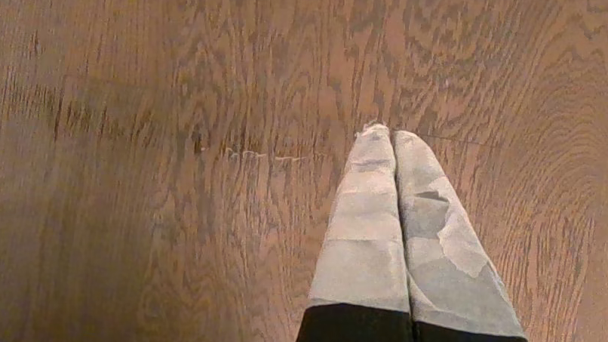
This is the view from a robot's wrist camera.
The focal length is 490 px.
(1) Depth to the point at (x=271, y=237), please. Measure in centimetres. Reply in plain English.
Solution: The photo places the point at (x=271, y=237) at a depth of 58.2 centimeters.
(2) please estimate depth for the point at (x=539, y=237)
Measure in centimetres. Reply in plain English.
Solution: The photo places the point at (x=539, y=237) at a depth of 56.4 centimeters.
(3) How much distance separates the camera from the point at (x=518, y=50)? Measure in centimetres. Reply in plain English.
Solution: Looking through the camera, the point at (x=518, y=50) is about 55.7 centimeters away.
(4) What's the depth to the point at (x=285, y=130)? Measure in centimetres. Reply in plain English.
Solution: Looking through the camera, the point at (x=285, y=130) is about 57.7 centimeters away.
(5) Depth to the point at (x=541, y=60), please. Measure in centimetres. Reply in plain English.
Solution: Along the camera's viewing axis, the point at (x=541, y=60) is 55.6 centimeters out.
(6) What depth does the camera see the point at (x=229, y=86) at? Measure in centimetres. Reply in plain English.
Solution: The camera sees the point at (x=229, y=86) at a depth of 57.9 centimeters.
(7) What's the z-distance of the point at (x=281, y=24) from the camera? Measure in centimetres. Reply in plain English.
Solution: Measured from the camera, the point at (x=281, y=24) is 57.3 centimeters away.
